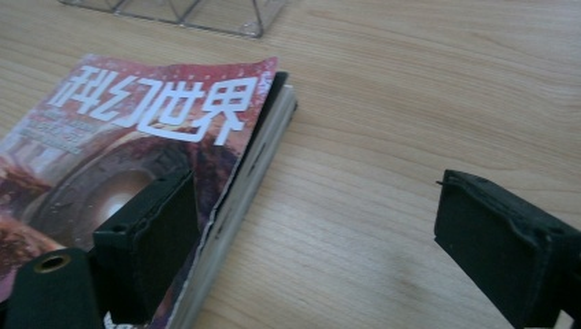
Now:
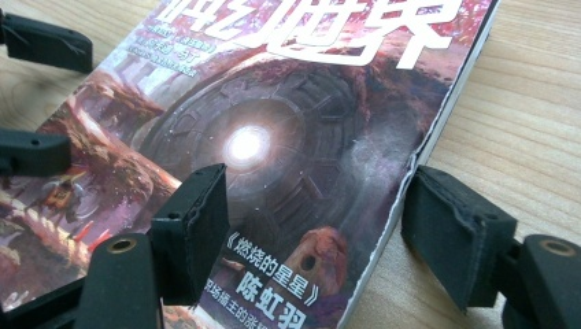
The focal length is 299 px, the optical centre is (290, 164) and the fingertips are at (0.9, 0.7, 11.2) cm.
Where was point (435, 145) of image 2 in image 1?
[255, 194]
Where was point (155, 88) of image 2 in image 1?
[45, 167]
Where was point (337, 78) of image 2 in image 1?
[181, 152]
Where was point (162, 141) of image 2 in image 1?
[49, 214]
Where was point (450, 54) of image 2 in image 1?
[242, 135]
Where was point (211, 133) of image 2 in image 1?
[90, 202]
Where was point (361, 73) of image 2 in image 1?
[195, 148]
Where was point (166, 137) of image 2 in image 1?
[53, 210]
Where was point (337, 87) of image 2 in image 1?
[180, 159]
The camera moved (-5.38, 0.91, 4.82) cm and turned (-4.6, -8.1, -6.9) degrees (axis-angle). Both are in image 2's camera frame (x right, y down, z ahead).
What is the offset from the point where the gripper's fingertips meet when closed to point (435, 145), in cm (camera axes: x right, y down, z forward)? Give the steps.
In image 1: (255, 194)
Lens distortion: small
Without the rotation = (255, 194) rotated by (4.6, 8.1, 6.9) degrees = (296, 168)
Disparity in x = 296 − 435 = -139 px
Pixels from centre = 296 − 290 = 6 px
Depth = (focal length × move right − pixels from centre × move ahead) / disparity = (299 × (-5.38) − 6 × 4.82) / (-139) = (-1608.62 − 28.92) / (-139) = -1637.54 / (-139) = 11.8 cm
Right of the camera = (x − centre x) × depth / focal length = (435 − 290) × 11.8 / 299 = 5.7 cm
Down from the camera = (y − centre y) × depth / focal length = (145 − 164) × 11.8 / 299 = -0.7 cm
Offset = (right, down, depth) − fingertips = (5.7, -0.7, 11.8) − (0.9, 0.7, 11.2) = (4.8, -1.4, 0.6) cm
Between the fingers? maybe
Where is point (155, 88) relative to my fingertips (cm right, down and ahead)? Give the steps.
In image 1: (45, 167)
Lens distortion: small
Without the rotation = (45, 167) rotated by (4.6, 8.1, 6.9) degrees = (110, 119)
Disparity in x = 110 − 155 = -45 px
Pixels from centre = 110 − 290 = -180 px
Depth = (focal length × move right − pixels from centre × move ahead) / disparity = (299 × (-5.38) − (-180) × 4.82) / (-45) = (-1608.62 − (-867.6)) / (-45) = -741.02 / (-45) = 16.5 cm
Right of the camera = (x − centre x) × depth / focal length = (155 − 290) × 16.5 / 299 = -7.4 cm
Down from the camera = (y − centre y) × depth / focal length = (88 − 164) × 16.5 / 299 = -4.2 cm
Offset = (right, down, depth) − fingertips = (-7.4, -4.2, 16.5) − (0.9, 0.7, 11.2) = (-8.3, -4.9, 5.3) cm
Between the fingers? no
